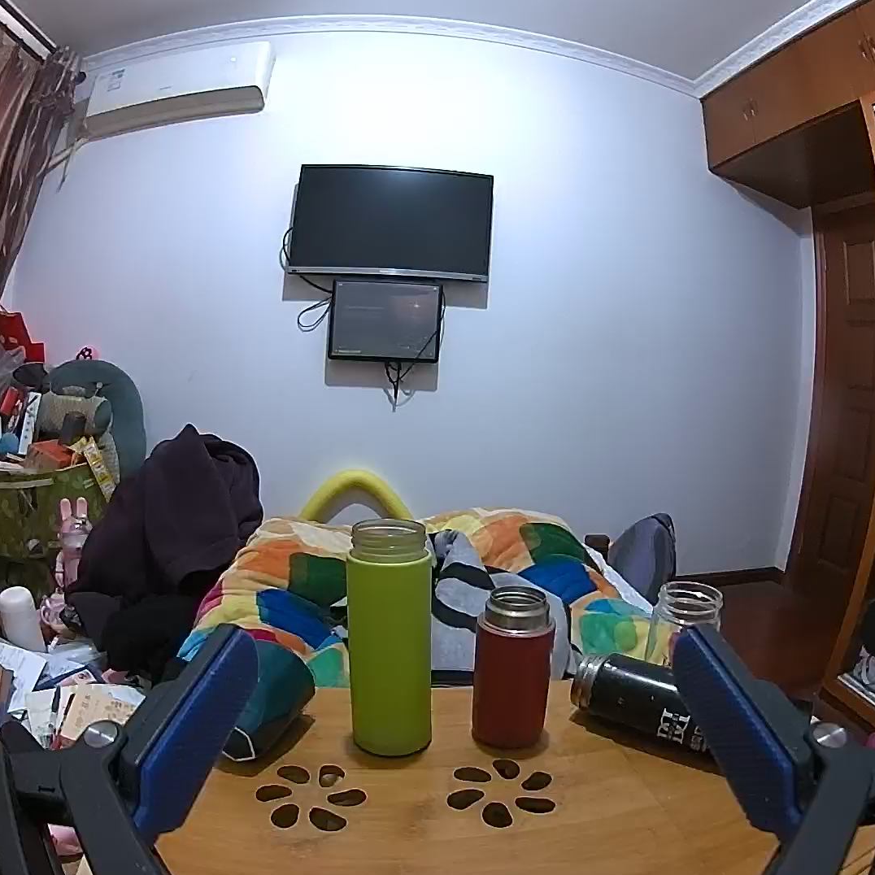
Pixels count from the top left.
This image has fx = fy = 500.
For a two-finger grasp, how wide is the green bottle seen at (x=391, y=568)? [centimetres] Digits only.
5.8

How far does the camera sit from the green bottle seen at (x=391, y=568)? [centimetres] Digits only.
33.0

